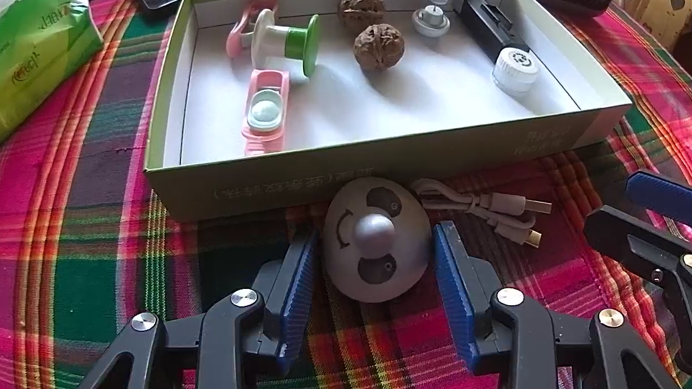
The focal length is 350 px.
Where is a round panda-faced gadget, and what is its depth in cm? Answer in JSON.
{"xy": [376, 233], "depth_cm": 10.7}
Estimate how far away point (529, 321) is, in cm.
6.8
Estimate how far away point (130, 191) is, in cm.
12.8
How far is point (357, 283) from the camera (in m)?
0.11
